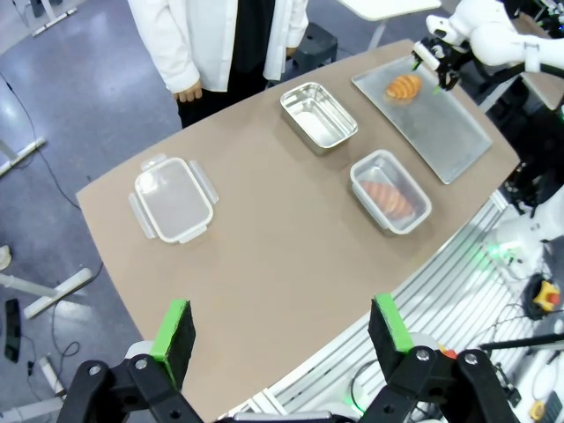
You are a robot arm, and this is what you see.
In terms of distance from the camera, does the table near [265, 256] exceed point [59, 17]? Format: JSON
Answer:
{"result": false}
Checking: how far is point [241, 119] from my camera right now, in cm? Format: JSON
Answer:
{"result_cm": 77.4}
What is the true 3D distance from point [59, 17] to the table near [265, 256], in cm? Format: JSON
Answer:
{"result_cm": 312.4}
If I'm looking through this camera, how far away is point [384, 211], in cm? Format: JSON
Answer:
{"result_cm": 71.5}
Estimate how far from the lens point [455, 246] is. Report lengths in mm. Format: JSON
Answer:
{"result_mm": 873}
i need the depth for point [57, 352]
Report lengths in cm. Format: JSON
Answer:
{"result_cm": 127.7}
